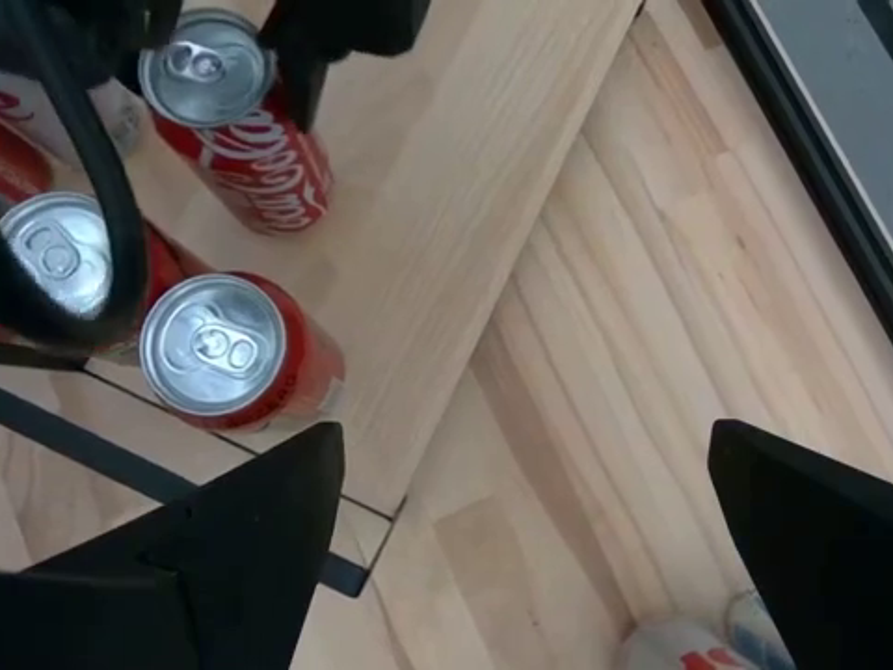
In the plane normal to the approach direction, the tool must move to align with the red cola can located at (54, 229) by 17cm to the left and 1cm up.
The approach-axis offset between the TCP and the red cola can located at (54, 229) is 14cm.
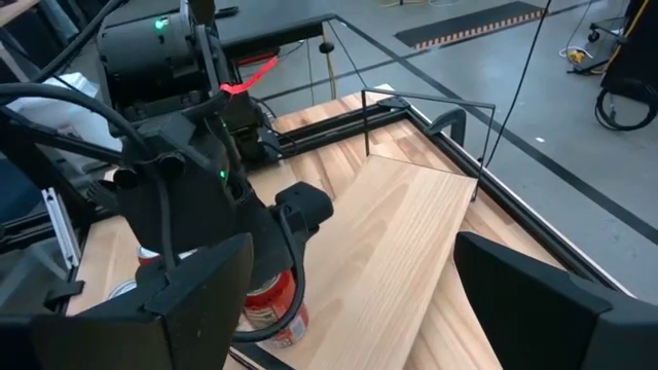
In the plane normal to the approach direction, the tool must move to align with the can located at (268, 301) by 7cm to the left and 16cm down.
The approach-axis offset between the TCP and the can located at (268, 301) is 17cm.
